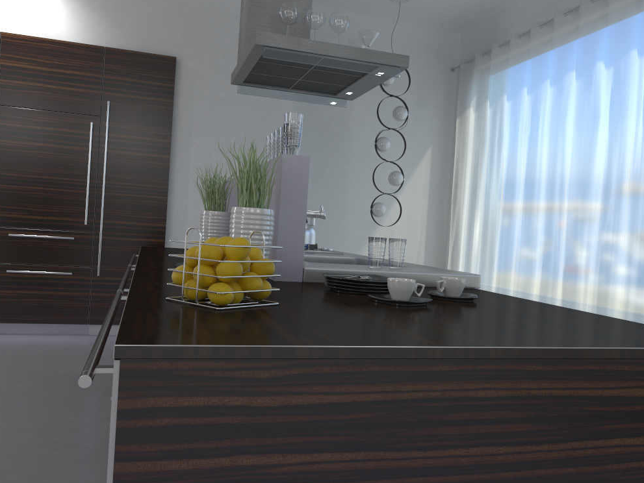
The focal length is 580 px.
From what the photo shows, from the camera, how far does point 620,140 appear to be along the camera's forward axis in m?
4.39

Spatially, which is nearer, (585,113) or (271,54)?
(271,54)

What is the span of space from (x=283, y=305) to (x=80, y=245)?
4.06m

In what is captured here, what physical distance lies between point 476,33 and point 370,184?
2.10 m

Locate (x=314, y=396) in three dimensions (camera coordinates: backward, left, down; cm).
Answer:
(-93, 1, 25)

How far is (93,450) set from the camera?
101 inches

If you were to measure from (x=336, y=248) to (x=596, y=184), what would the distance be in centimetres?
288

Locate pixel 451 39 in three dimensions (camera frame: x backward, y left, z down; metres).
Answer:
(-6.89, -1.54, -2.41)

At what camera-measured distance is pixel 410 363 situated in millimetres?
980

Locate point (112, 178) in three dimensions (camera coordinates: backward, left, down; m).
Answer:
(-4.98, 1.82, -0.55)

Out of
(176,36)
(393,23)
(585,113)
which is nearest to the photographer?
(585,113)

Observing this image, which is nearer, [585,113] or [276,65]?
[276,65]

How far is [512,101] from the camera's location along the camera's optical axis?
5.68 m

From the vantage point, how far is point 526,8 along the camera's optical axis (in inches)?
225

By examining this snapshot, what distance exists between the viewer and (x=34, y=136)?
189 inches

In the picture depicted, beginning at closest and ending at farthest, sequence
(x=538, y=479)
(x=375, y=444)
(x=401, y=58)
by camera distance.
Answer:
1. (x=375, y=444)
2. (x=538, y=479)
3. (x=401, y=58)

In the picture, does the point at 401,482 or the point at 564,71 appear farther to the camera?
the point at 564,71

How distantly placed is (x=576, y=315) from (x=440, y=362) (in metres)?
0.75

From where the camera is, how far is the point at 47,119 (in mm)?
4820

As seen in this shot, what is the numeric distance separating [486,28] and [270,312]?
6.03 metres

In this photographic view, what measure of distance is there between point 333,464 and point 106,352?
153 inches

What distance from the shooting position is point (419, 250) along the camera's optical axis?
6875 mm

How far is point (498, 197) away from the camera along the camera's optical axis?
5.88m
